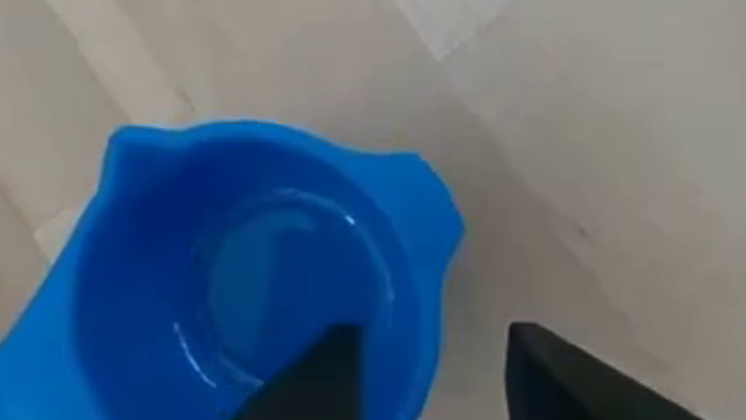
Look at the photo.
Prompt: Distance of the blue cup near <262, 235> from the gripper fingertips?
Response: Approx. 4.3 centimeters

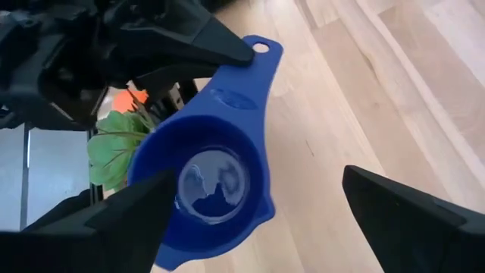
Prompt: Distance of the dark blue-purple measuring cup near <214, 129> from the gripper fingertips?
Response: Approx. 4.5 centimeters

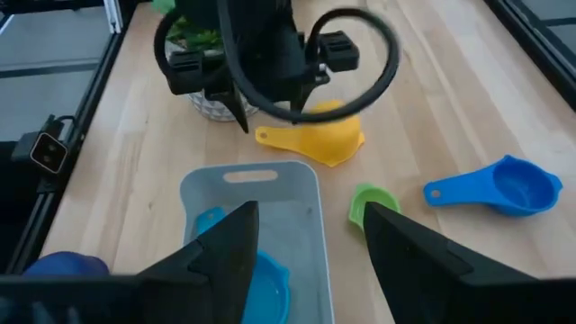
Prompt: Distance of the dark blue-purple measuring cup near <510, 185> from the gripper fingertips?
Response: Approx. 35.1 centimeters

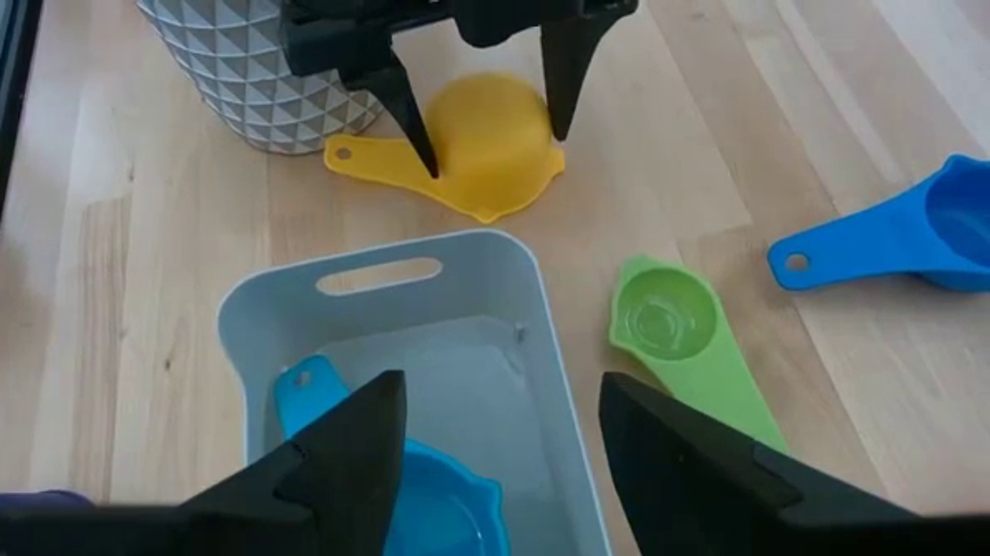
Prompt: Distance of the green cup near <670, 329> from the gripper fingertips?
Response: Approx. 19.5 centimeters

